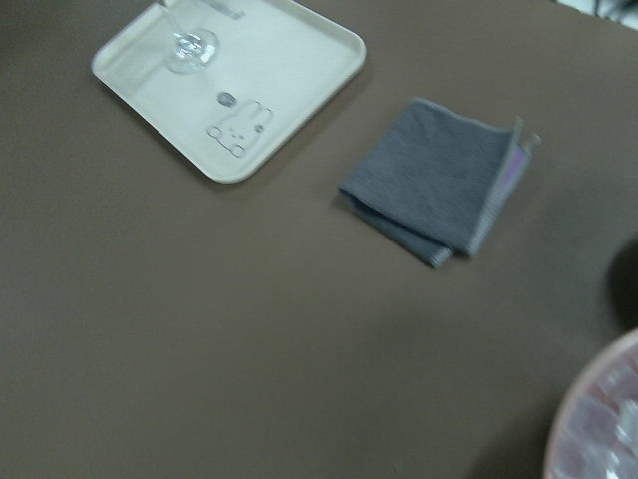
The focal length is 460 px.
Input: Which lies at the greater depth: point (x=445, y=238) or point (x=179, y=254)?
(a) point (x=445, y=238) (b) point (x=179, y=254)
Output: (b)
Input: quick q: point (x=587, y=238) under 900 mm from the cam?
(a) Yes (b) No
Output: (a)
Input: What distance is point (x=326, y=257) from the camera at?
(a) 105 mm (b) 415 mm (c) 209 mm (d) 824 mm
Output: (b)
